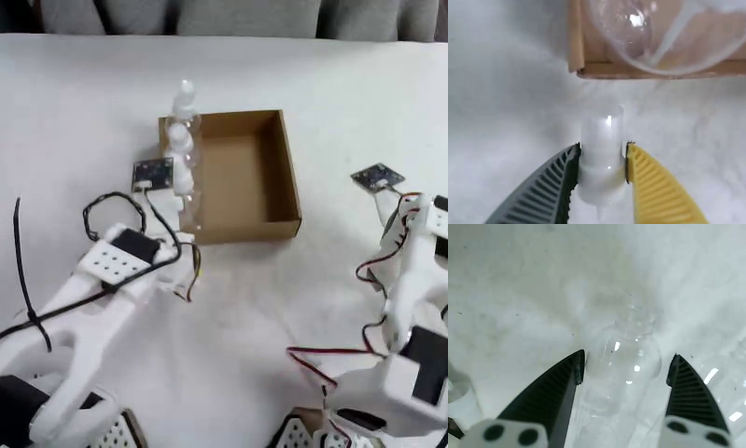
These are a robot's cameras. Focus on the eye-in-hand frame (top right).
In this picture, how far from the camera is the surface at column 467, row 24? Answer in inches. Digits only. 6
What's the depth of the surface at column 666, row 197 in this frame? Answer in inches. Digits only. 4
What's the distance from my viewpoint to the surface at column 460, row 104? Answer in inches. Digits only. 6
